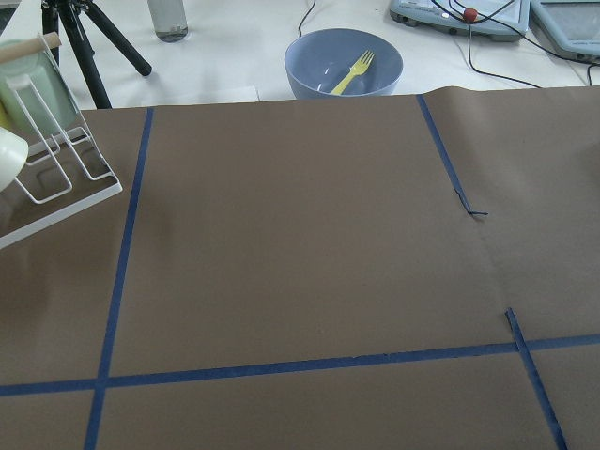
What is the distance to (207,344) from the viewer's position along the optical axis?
0.422 metres

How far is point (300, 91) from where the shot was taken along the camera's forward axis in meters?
0.688

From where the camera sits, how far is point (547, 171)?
56.7 cm

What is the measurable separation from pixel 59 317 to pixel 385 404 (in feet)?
1.077

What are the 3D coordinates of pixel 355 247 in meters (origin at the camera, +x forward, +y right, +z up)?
(0.492, 0.062, -0.025)

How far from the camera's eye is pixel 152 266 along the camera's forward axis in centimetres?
47.3

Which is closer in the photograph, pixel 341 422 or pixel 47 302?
pixel 341 422

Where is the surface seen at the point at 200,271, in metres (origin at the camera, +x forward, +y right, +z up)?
(0.470, -0.107, -0.050)

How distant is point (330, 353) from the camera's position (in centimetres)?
41.9

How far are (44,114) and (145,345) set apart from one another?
0.876 ft

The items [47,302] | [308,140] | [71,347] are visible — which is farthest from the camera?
[308,140]

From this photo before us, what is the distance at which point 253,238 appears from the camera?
1.631 feet

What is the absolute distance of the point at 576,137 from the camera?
1.991 ft

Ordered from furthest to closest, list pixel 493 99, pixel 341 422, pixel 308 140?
pixel 493 99 → pixel 308 140 → pixel 341 422

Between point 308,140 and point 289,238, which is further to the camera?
point 308,140

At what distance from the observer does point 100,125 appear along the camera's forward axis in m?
0.605

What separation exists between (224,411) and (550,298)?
0.349 metres

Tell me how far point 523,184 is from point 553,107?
17.9 cm

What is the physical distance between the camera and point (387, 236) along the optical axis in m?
0.502

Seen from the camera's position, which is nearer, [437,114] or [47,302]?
[47,302]

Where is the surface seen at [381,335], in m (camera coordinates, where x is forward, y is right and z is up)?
(0.430, 0.081, -0.109)

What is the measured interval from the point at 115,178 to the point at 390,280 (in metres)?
0.351

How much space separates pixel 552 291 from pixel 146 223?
455mm
